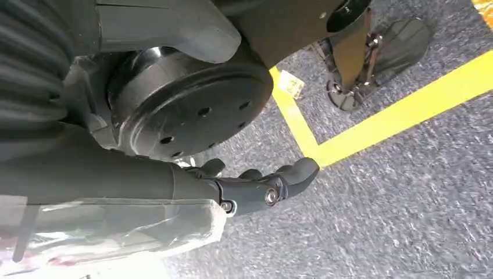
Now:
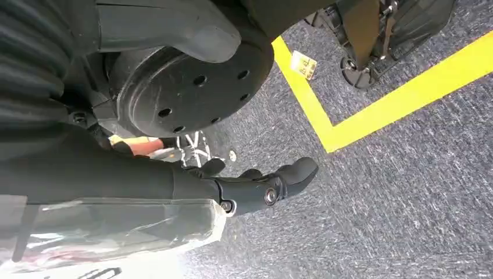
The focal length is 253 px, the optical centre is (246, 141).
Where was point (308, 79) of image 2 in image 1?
[295, 99]
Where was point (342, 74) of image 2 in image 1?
[328, 95]
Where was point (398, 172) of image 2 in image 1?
[379, 192]
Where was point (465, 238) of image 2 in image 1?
[440, 257]
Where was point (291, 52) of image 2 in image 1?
[279, 71]
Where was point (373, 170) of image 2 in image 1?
[356, 188]
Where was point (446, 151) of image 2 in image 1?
[423, 174]
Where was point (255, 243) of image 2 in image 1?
[238, 259]
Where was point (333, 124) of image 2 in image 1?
[319, 142]
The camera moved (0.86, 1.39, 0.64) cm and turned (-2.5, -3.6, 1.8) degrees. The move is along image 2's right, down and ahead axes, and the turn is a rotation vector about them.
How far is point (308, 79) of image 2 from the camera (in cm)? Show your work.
In image 1: (295, 99)
Lens distortion: small
Corrected for the turn = (295, 99) rotated by (2.5, 3.6, -1.8) degrees = (311, 85)
Disparity in y = 85 - 79 = 6 px, too small to triangulate
Depth by eye ≈ 73.3 cm
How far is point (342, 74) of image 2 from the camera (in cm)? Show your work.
In image 1: (328, 95)
Lens distortion: small
Corrected for the turn = (328, 95) rotated by (2.5, 3.6, -1.8) degrees = (345, 79)
Disparity in y = 79 - 74 = 5 px, too small to triangulate
Depth by eye ≈ 63.1 cm
